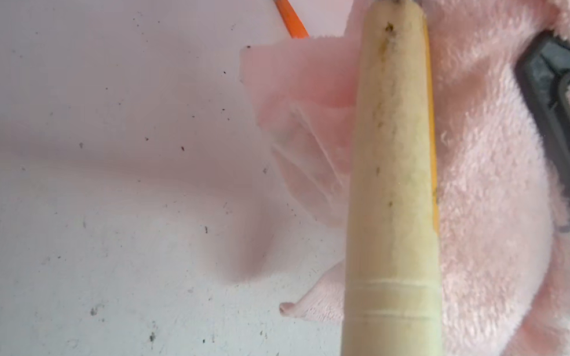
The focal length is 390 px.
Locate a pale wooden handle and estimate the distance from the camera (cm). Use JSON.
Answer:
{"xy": [391, 187], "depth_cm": 8.5}

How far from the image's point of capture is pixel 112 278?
219 millimetres

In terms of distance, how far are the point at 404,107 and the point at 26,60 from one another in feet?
0.659

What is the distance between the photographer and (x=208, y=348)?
245 millimetres

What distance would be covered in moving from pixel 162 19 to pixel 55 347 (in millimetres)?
196

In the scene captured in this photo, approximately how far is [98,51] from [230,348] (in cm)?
17.9

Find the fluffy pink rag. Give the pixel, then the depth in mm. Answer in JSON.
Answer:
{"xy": [499, 97], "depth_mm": 103}

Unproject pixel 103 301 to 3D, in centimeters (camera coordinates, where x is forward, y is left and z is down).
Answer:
(21.4, 8.2, 5.4)

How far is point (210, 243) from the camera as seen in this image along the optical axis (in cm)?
26.8

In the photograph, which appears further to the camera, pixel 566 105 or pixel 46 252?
pixel 46 252

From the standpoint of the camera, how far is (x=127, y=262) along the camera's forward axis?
22.7 cm

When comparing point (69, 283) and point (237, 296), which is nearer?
point (69, 283)

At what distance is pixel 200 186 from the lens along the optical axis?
0.276 metres

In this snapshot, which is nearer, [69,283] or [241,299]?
[69,283]

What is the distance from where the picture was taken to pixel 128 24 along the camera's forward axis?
273 millimetres

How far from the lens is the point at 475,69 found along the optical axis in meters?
0.105

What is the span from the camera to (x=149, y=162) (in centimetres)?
25.4

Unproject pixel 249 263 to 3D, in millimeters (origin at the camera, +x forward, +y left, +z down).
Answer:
(286, 21, 55)

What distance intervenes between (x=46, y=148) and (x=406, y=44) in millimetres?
184
